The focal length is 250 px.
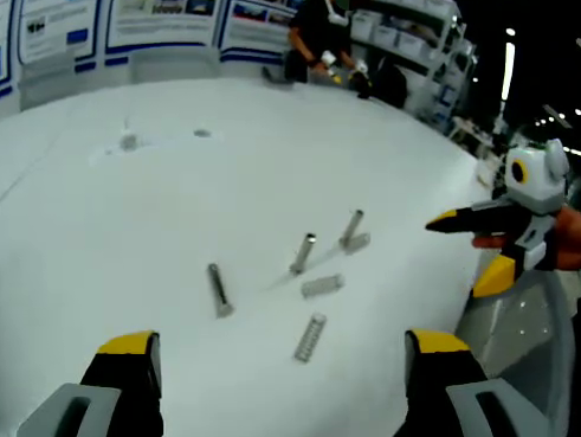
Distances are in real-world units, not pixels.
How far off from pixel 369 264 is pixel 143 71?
1.063 meters

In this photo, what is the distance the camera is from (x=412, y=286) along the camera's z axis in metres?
0.326

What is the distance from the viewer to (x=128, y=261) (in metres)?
0.240

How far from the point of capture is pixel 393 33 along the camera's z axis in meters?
1.935

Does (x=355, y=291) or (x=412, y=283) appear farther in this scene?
(x=412, y=283)

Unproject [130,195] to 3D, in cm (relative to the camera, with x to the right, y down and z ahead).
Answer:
(-23.5, -3.3, 31.6)

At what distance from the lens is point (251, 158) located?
0.477 meters

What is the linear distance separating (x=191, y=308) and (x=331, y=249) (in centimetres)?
20.1

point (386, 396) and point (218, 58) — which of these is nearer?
point (386, 396)

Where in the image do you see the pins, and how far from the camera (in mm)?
(304, 254), 275 mm

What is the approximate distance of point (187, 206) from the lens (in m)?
0.332

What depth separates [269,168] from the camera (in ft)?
1.521

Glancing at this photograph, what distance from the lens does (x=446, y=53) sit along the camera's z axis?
2.092 metres

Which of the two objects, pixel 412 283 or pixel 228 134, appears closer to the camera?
pixel 412 283

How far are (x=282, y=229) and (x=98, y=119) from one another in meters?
0.576

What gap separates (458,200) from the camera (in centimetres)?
63.1

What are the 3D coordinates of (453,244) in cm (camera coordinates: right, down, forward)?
(34.0, 5.4, 44.1)

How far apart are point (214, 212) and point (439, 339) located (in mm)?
309
